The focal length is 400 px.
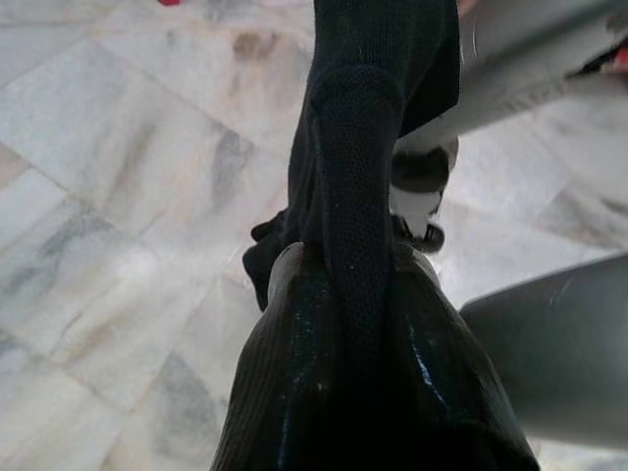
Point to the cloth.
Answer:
[344,293]

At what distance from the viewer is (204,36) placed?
954 millimetres

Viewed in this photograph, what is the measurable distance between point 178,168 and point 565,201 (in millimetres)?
867

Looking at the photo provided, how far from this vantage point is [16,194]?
0.851 m

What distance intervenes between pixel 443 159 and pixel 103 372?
72.6 cm

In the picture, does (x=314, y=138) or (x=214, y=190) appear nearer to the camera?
(x=314, y=138)

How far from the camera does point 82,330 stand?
0.775 m

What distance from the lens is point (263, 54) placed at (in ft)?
3.098

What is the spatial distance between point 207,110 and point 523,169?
2.410ft

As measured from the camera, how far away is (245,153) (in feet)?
2.870

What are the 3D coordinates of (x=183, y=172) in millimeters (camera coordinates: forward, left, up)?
(862, 293, 135)

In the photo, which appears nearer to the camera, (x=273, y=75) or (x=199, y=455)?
(x=199, y=455)

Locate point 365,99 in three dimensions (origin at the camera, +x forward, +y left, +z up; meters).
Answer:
(0.077, -0.009, 0.026)

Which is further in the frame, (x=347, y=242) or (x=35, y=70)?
(x=35, y=70)

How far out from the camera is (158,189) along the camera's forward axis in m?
0.851

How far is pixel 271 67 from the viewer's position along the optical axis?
0.936 m

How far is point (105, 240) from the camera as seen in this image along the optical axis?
821 mm

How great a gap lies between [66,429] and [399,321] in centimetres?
89.5
